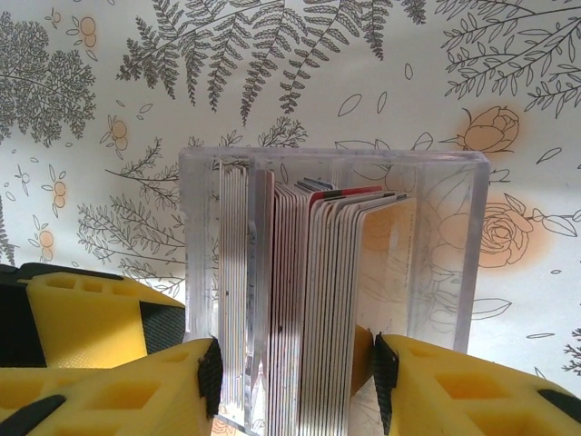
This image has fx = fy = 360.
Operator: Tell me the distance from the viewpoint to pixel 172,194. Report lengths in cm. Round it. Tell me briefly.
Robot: From the viewpoint of this photo, pixel 172,194 is 19 centimetres away.
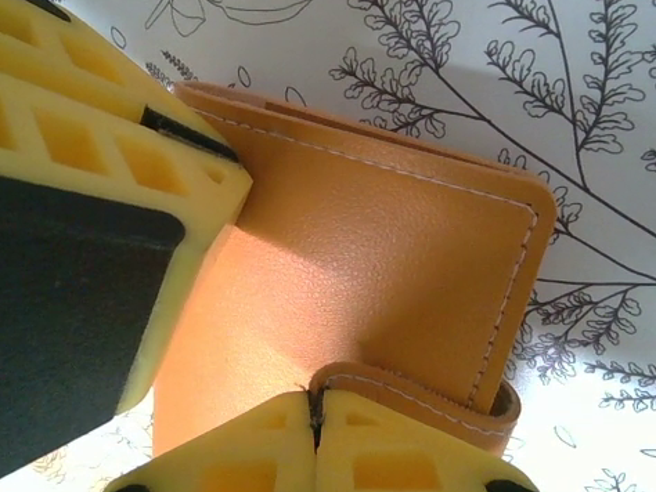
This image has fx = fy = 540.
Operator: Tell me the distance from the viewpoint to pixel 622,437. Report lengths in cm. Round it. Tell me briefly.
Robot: From the viewpoint of this photo, pixel 622,437 is 11 centimetres away.
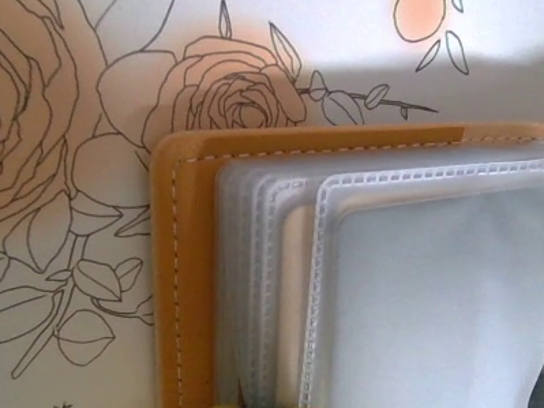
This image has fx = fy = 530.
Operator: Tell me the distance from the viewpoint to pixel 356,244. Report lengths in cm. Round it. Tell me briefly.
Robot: From the viewpoint of this photo, pixel 356,244 is 9 centimetres away.
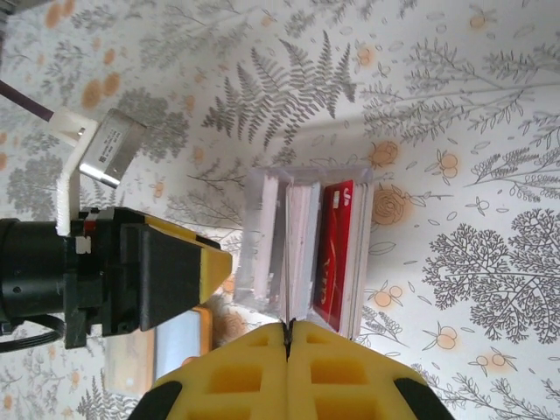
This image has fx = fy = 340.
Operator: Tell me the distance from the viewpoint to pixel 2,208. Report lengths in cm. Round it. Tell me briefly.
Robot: From the viewpoint of this photo, pixel 2,208 is 53 centimetres away.
